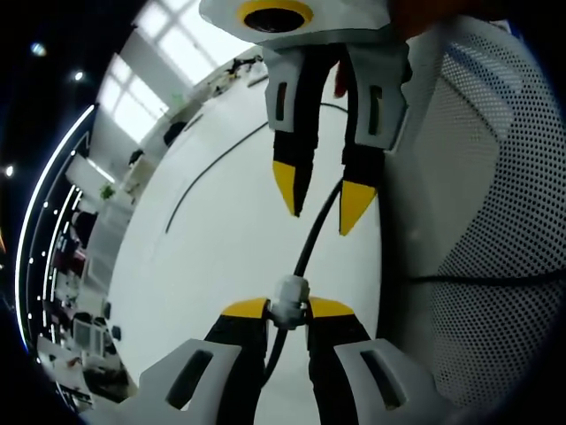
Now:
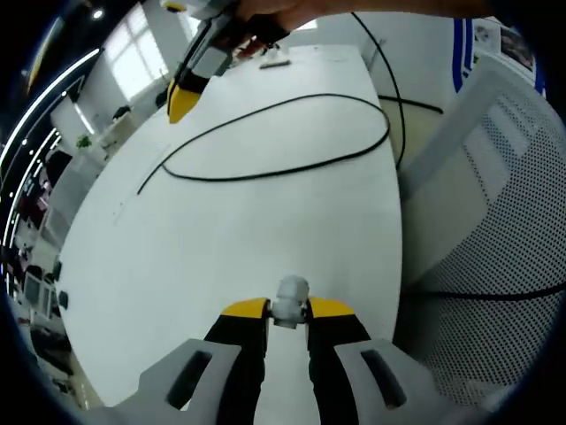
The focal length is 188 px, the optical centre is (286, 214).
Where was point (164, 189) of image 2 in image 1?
[187, 221]
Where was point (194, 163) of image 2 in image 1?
[209, 193]
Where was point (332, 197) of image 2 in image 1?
[317, 200]
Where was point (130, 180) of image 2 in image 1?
[159, 218]
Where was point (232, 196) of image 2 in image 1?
[240, 216]
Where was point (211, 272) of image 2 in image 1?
[231, 281]
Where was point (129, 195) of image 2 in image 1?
[160, 232]
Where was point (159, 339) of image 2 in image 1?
hidden
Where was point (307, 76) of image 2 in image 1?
hidden
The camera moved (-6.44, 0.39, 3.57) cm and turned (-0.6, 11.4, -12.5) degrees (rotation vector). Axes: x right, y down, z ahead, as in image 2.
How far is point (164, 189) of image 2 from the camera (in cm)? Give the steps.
In image 1: (187, 221)
Lens distortion: too large to triangulate
Estimated depth: about 32.8 cm
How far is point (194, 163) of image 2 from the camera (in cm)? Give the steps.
In image 1: (209, 193)
Lens distortion: too large to triangulate
Estimated depth: about 35.1 cm
